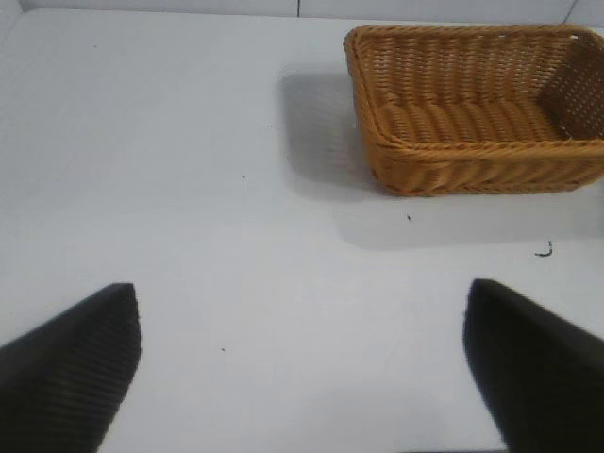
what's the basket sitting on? the basket is on a white surface.
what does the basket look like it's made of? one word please wicker
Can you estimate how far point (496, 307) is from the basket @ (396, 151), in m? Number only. 0.300
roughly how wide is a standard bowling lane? about 1.05 metres
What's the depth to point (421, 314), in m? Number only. 0.401
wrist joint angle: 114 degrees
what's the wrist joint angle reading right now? 114 degrees
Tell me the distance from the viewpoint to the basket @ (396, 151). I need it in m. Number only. 0.397
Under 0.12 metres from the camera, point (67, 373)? Yes
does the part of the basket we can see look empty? yes, it looks empty
